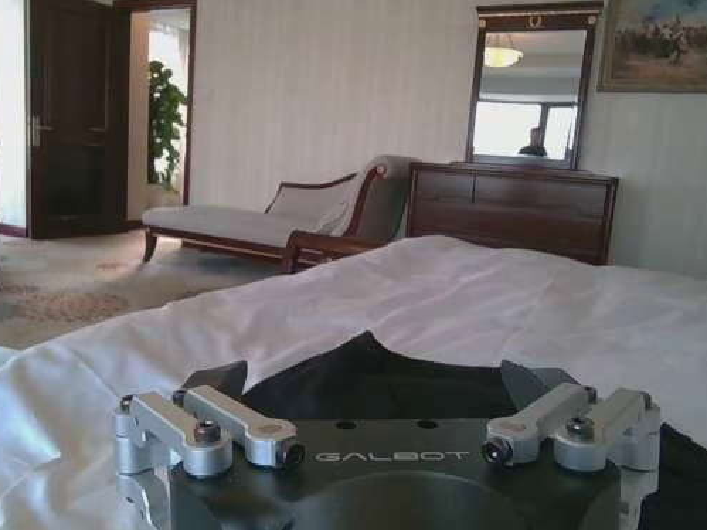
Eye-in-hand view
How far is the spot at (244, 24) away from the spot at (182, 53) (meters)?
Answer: 0.826 meters
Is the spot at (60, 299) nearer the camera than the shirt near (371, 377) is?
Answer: No
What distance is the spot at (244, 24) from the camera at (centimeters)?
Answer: 406.0 centimeters
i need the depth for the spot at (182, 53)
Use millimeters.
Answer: 4594 millimeters
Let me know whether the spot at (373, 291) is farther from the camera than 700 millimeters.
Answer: Yes
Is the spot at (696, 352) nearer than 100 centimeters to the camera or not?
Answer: Yes
